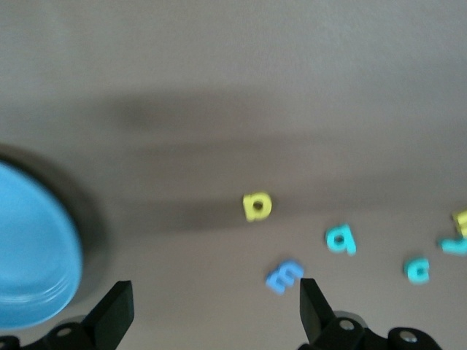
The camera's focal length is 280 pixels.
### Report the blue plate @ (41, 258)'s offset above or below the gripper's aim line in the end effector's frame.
3.2 cm down.

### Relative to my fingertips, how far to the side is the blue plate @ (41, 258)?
19.2 cm to the left.

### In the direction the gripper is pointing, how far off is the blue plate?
12.4 cm.

